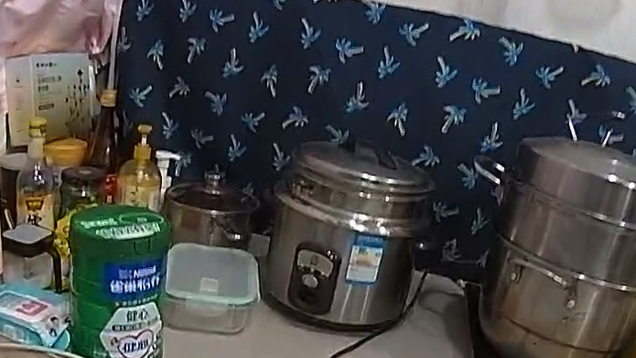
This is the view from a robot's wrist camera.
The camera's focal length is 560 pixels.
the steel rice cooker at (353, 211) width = 9 in
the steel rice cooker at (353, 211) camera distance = 32 in
